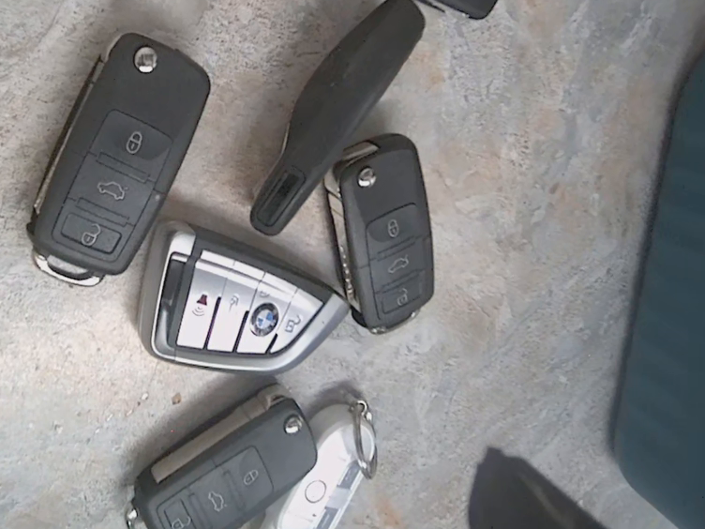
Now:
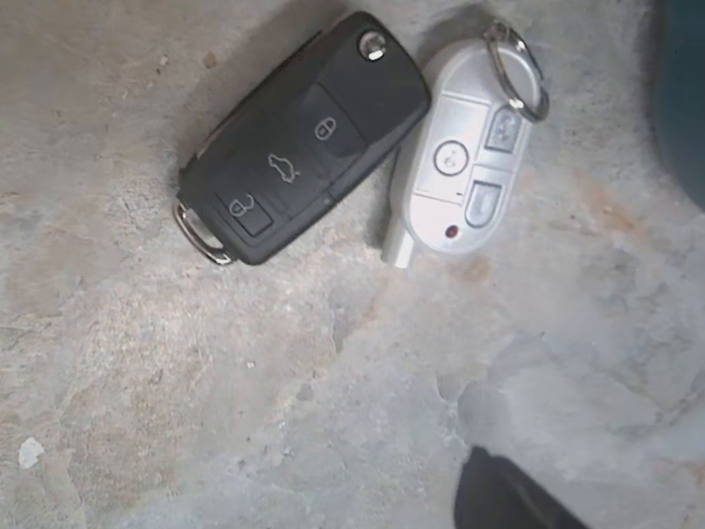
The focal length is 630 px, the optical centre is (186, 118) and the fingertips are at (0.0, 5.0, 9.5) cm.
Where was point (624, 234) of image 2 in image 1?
[392, 528]
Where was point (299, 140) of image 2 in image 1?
[232, 484]
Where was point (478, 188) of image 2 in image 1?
[325, 511]
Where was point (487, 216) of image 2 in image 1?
[325, 527]
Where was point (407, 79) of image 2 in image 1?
[307, 445]
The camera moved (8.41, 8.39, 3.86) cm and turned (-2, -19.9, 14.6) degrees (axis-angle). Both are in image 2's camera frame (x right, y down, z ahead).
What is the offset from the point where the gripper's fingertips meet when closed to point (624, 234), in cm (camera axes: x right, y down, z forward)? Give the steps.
Same point in image 1: (392, 528)
Lens distortion: small, but non-square pixels can throw off triangulation
Depth by eye ≈ 18.0 cm
Right of the camera ≈ 12.6 cm
Down from the camera ≈ 3.1 cm
Offset = (right, down, depth) − fingertips = (12.6, 3.1, 18.0) − (0.0, 5.0, 9.5) = (12.6, -1.9, 8.5) cm
If I closed now, would that point be between the fingertips? no
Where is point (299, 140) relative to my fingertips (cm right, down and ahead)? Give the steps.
Same point in image 1: (232, 484)
Lens distortion: small, but non-square pixels can throw off triangulation
Depth by eye ≈ 15.1 cm
Right of the camera = (x − centre x) × depth / focal length = (299 − 186) × 15.1 / 630 = 2.7 cm
Down from the camera = (y − centre y) × depth / focal length = (140 − 118) × 15.1 / 630 = 0.5 cm
Offset = (right, down, depth) − fingertips = (2.7, 0.5, 15.1) − (0.0, 5.0, 9.5) = (2.7, -4.5, 5.6) cm
If I closed now, would that point be between the fingertips? no
